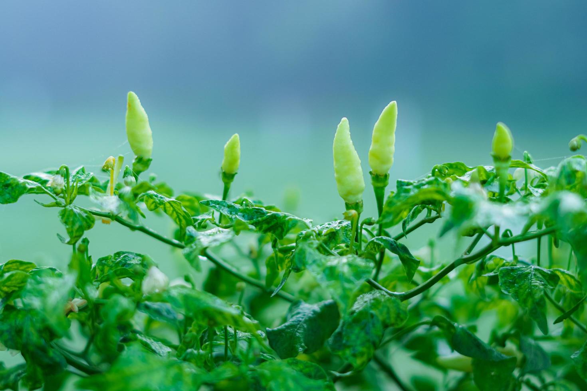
The pale green chili pepper at pixel <347, 166> appears at a camera distance of 27 cm.
Based on the photo, the length of the pale green chili pepper at pixel <347, 166> is estimated at 3 cm.
Measured end to end, the pepper stem at pixel <378, 199> is approximately 4 cm.
A gripper closing on the pale green chili pepper at pixel <347, 166> needs an opening of about 1 cm.
The estimated depth of the pepper stem at pixel <378, 199> from the camera is 28 cm.
